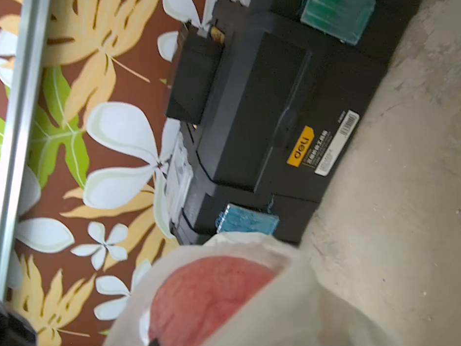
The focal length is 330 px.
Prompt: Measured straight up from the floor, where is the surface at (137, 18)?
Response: It's 27.5 centimetres up.

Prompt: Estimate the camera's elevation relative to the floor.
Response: The camera is at 30.0 centimetres.

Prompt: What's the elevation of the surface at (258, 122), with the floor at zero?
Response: It's 13.8 centimetres up.

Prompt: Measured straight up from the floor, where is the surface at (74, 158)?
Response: It's 32.3 centimetres up.

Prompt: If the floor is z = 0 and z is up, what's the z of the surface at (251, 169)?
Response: Its height is 12.5 centimetres.

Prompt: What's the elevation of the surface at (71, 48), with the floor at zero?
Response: It's 35.5 centimetres up.

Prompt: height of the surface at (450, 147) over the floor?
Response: Its height is 0.0 centimetres.

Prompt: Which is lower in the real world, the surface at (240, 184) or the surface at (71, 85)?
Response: The surface at (240, 184) is lower.

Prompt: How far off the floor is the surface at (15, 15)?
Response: It's 42.6 centimetres up.

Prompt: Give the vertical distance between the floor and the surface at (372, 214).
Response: Its height is 0.0 centimetres.

